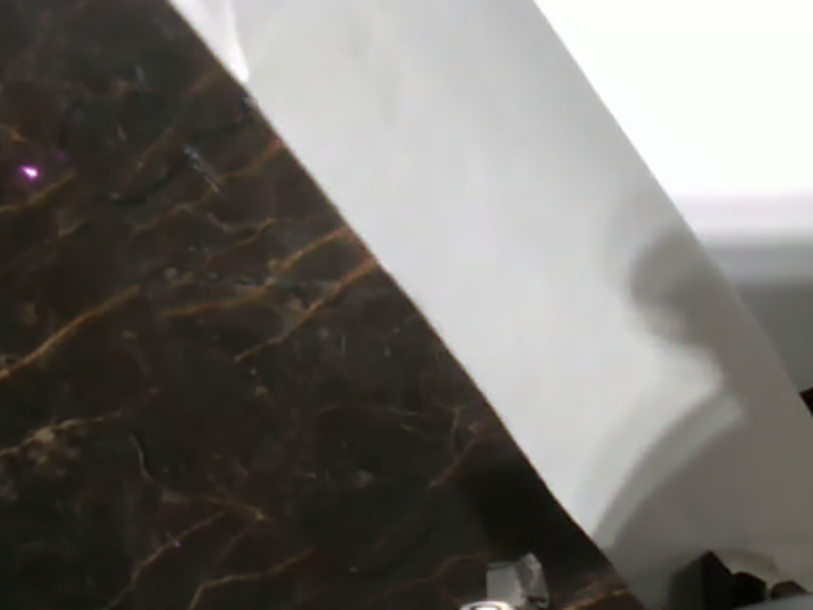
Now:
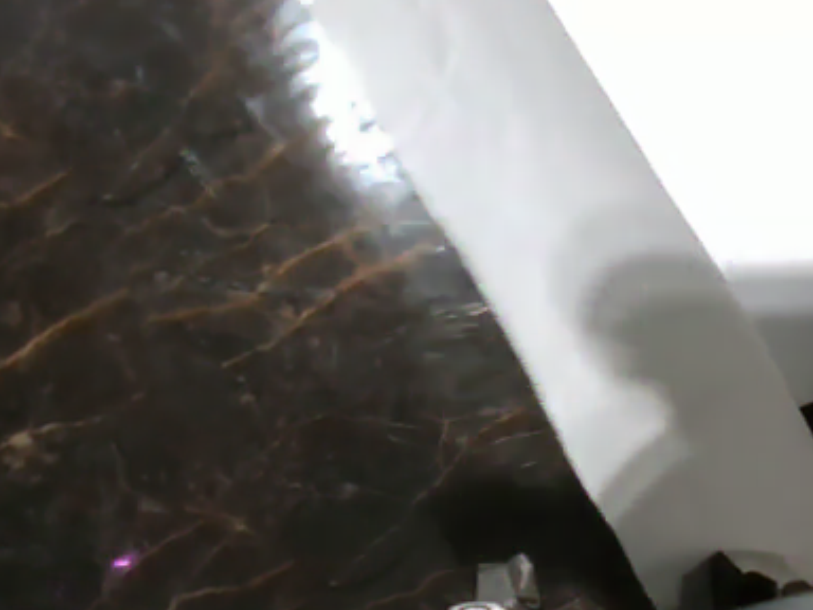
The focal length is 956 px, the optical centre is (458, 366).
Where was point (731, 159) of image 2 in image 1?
[729, 146]
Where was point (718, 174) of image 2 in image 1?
[717, 162]
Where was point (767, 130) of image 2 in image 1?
[765, 114]
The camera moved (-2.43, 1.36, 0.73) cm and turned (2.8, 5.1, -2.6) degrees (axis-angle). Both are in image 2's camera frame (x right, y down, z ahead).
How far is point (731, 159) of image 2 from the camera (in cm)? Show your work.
Match in image 1: (729, 146)
Lens distortion: small
Corrected for the turn = (729, 146) rotated by (-2.8, -5.1, 2.6) degrees = (645, 209)
Shift in x = 645 - 731 = -86 px
Pixels from centre = 645 - 458 = 187 px
Depth = (focal length * move right - pixels from centre * move ahead) / shift = (956 * (-2.43) - 187 * 0.73) / (-86) = (-2323.08 - 136.51) / (-86) = -2459.59 / (-86) = 28.6 cm
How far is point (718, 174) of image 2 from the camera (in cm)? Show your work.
Match in image 1: (717, 162)
Lens distortion: small
Corrected for the turn = (717, 162) rotated by (-2.8, -5.1, 2.6) degrees = (633, 224)
Shift in x = 633 - 718 = -85 px
Pixels from centre = 633 - 458 = 175 px
Depth = (focal length * move right - pixels from centre * move ahead) / shift = (956 * (-2.43) - 175 * 0.73) / (-85) = (-2323.08 - 127.75) / (-85) = -2450.83 / (-85) = 28.8 cm
